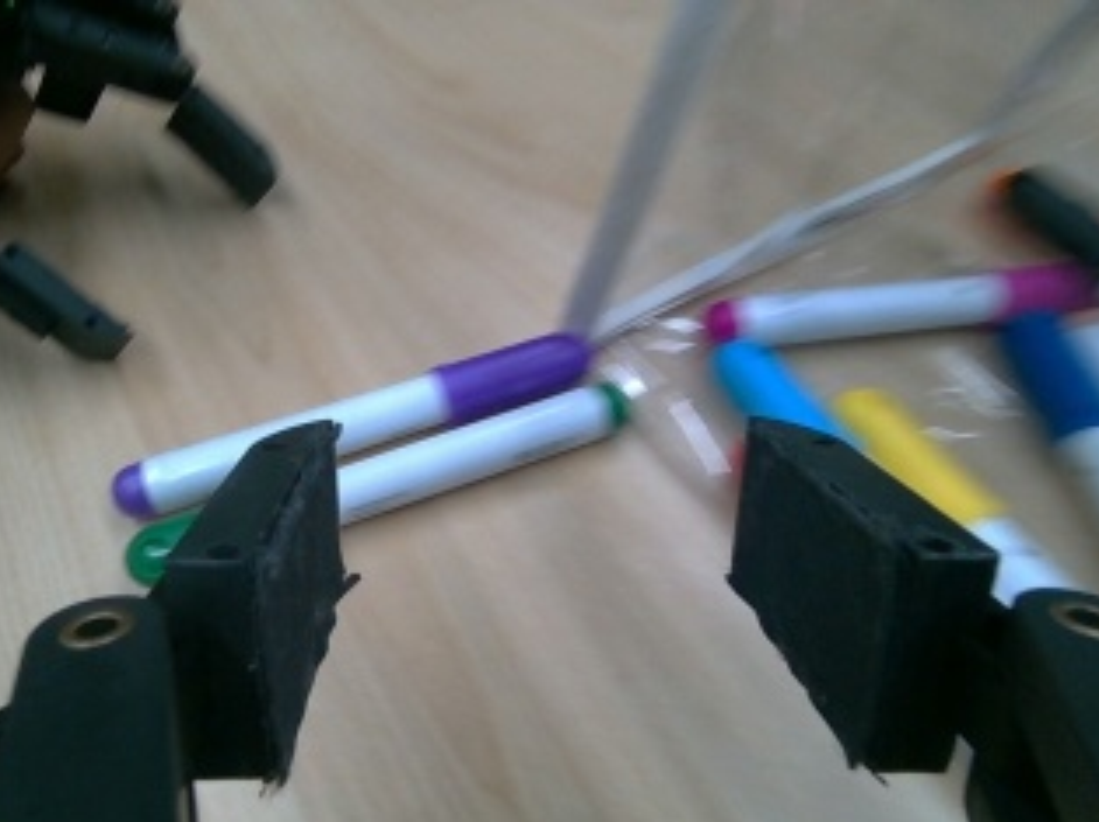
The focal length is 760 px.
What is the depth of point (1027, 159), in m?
0.289
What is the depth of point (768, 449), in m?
0.093
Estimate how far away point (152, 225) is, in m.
0.276
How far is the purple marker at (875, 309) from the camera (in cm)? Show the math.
Actual span ≈ 11.7 cm
Edges: (708, 328), (1091, 285)
Span in pixels = √((1091 − 708)² + (328 − 285)²) = 385 px
Depth = focal length × actual span / span in pixels = 760 × 11.7 / 385 = 23.1 cm
